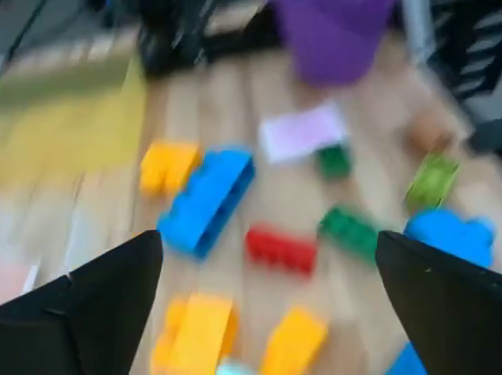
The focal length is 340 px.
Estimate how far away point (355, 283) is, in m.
0.303
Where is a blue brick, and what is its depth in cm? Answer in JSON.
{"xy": [194, 221], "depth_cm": 33.9}
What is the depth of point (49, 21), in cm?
313.8
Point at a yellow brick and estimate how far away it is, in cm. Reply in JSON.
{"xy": [299, 333], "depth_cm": 25.7}
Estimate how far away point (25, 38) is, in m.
2.993
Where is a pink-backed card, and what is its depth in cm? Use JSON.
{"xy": [295, 133], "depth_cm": 40.5}
